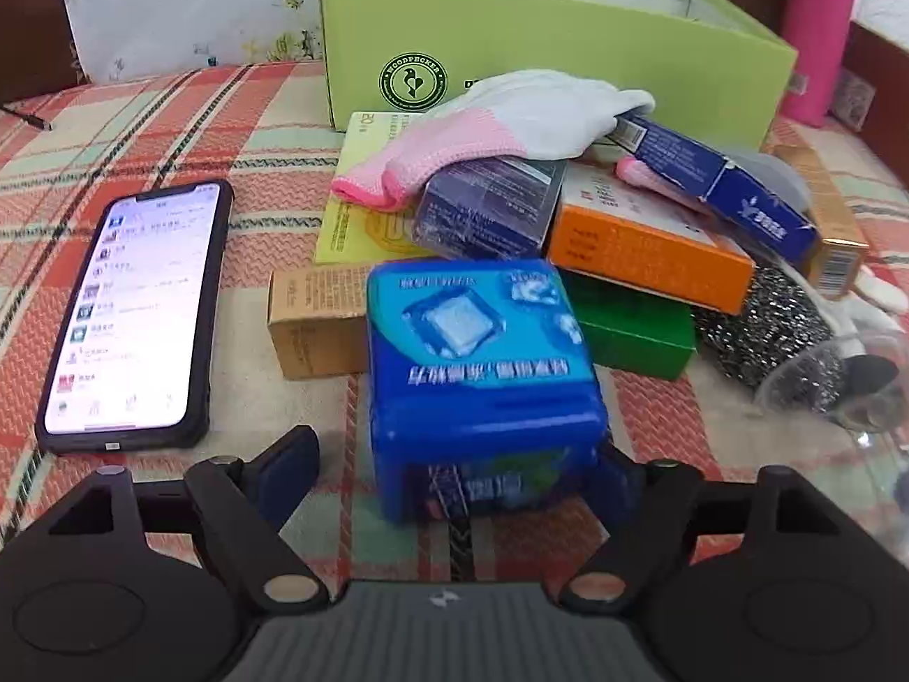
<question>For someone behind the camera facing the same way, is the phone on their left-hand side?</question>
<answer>yes</answer>
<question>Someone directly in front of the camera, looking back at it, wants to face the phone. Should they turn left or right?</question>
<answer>right</answer>
